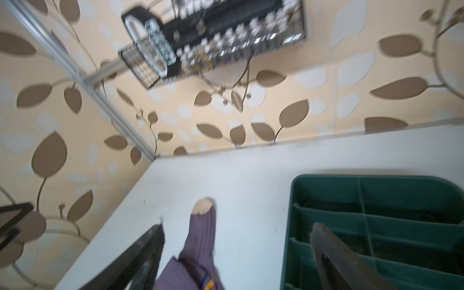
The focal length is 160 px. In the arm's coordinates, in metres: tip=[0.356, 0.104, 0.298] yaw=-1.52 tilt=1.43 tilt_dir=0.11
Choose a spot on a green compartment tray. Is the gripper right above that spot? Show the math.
Green compartment tray: pixel (418, 257)
Where the gripper would land: below the image
Offset right in the image ≈ 0.194 m
Offset up in the image ≈ 0.057 m
Image right, in the arm's axes = (cos(yaw), sin(yaw)) = (cos(-1.52), sin(-1.52)) = (0.051, -0.999)
Image up, in the arm's axes = (-sin(yaw), cos(yaw)) = (0.999, 0.051)
Move = offset right × image right + offset up × image up = 0.194 × (0.051, -0.999) + 0.057 × (0.999, 0.051) = (0.067, -0.191) m
Goal = tip + move = (0.356, 0.104) + (0.067, -0.191) = (0.423, -0.087) m
Distance to move = √(0.067² + (-0.191)²) = 0.202 m
Lined up (within 0.02 m)? 0.202 ≥ 0.02, so no
